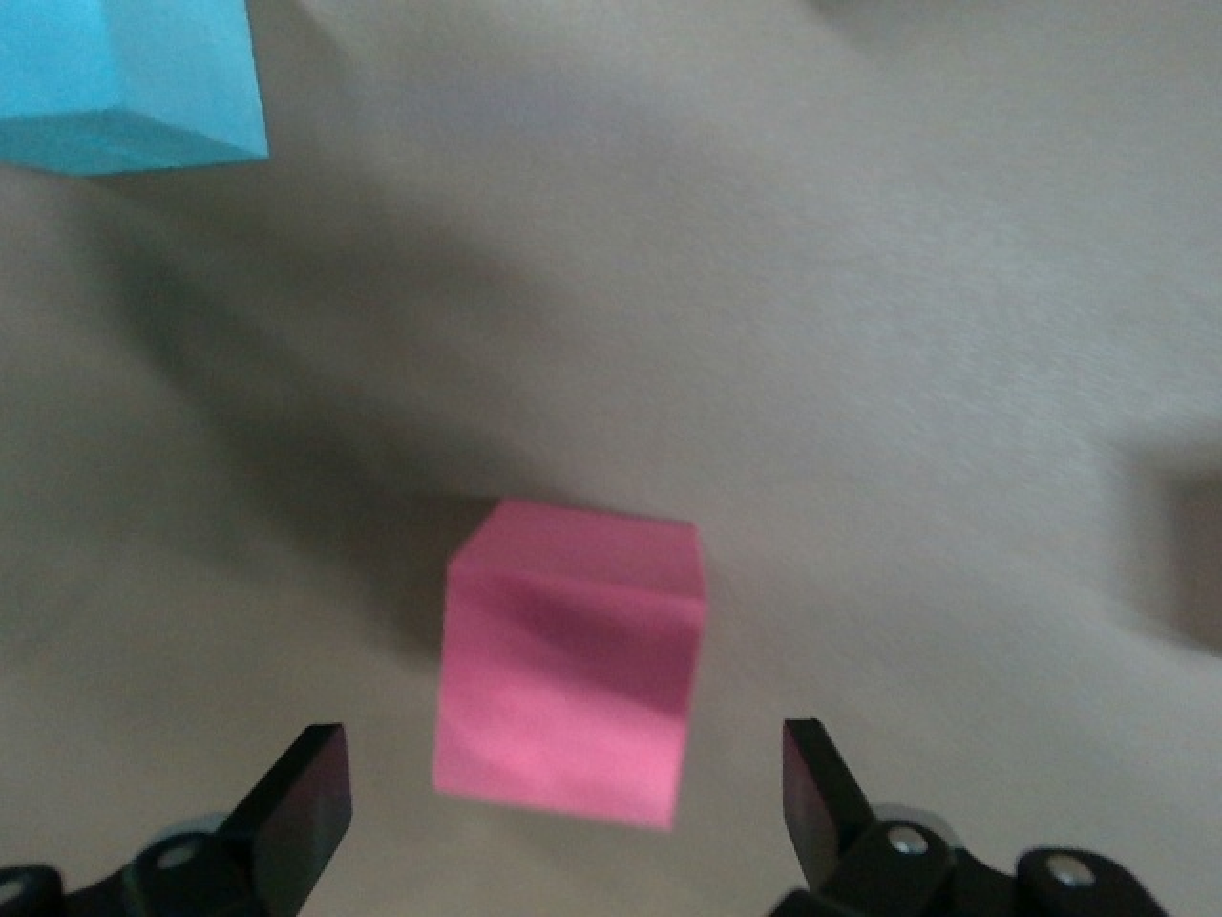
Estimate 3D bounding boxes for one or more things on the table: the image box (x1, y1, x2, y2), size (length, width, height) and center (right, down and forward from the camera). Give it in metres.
1. pink cube: [433, 501, 706, 829]; [0.058, 0.056, 0.062]; [-0.008, 0.048, 0.196] m

